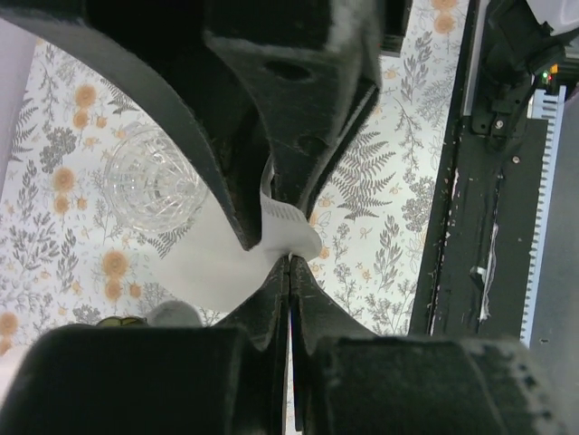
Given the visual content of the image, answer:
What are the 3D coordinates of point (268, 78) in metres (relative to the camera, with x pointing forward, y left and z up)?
(0.063, 0.005, 0.025)

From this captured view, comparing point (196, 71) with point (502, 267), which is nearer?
point (196, 71)

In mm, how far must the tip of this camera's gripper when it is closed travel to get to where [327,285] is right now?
381

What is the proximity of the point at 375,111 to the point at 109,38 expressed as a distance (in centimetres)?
50.4

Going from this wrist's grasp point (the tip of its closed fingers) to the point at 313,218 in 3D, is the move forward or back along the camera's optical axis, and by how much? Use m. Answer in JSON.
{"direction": "forward", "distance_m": 0.379}

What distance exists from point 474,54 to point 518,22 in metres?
0.125

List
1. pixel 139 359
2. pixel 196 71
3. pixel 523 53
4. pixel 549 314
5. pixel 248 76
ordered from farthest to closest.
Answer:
1. pixel 549 314
2. pixel 523 53
3. pixel 196 71
4. pixel 248 76
5. pixel 139 359

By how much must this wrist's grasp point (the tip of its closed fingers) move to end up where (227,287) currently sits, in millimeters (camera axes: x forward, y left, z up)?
(43, 35, -18)

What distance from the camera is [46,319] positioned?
1.909 feet

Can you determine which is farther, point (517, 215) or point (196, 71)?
point (517, 215)

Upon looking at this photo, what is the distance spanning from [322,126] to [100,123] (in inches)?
24.58

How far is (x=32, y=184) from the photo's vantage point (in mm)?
601

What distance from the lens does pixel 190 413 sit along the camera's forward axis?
0.095 feet

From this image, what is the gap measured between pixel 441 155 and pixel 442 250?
0.454 feet

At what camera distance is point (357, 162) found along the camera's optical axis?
52.3cm

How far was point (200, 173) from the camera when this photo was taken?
11.7cm

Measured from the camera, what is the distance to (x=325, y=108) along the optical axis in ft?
0.227

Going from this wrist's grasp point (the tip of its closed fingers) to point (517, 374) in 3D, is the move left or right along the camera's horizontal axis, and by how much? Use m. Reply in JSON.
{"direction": "right", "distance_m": 0.022}

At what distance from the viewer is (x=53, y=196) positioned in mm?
594

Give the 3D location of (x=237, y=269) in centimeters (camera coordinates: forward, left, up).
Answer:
(19.3, 3.1, -2.8)

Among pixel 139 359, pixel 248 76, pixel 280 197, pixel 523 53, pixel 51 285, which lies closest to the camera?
pixel 139 359

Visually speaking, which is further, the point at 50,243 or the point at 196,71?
the point at 50,243

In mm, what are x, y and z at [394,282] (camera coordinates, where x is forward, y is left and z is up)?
(506, -143, -91)

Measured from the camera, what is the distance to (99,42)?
63mm

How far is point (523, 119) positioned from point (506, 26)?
5.56 inches

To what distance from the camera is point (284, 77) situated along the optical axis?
61 millimetres

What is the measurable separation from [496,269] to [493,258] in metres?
0.016
